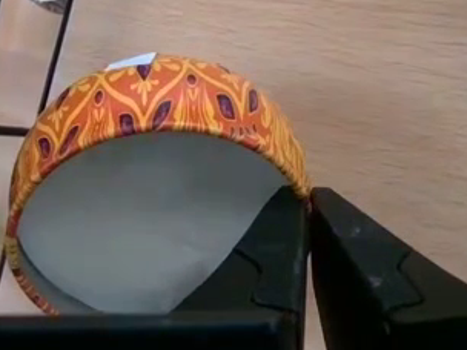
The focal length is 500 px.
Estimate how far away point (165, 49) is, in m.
0.15
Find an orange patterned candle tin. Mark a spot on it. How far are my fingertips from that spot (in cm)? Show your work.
Where the fingertips would meet: at (315, 205), depth ≈ 10.9 cm
Orange patterned candle tin: at (158, 155), depth ≈ 10.4 cm
Ahead = object depth - fingertip depth = 10.4 - 10.9 = -0.5 cm
Right of the fingertips ≈ -3.3 cm
Down from the fingertips ≈ -1.1 cm
Distance = sqrt(ahead^2 + right^2 + down^2) = sqrt((-0.5)^2 + (-3.3)^2 + (-1.1)^2) = 3.5 cm
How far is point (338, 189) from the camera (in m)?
0.13
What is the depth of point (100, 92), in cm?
9.2
